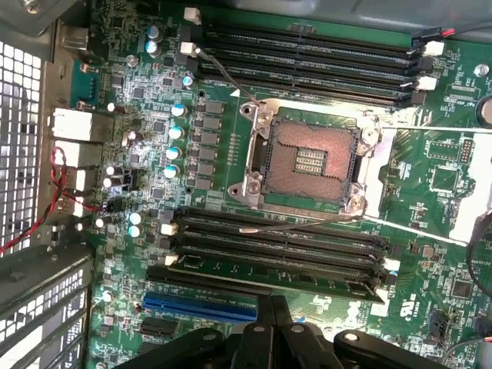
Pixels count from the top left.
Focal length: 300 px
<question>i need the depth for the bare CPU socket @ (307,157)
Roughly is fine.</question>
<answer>21 cm</answer>
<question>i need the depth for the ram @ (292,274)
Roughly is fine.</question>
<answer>21 cm</answer>
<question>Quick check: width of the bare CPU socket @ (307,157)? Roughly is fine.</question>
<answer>6 cm</answer>
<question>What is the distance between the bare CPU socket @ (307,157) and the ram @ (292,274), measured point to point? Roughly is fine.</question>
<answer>8 cm</answer>
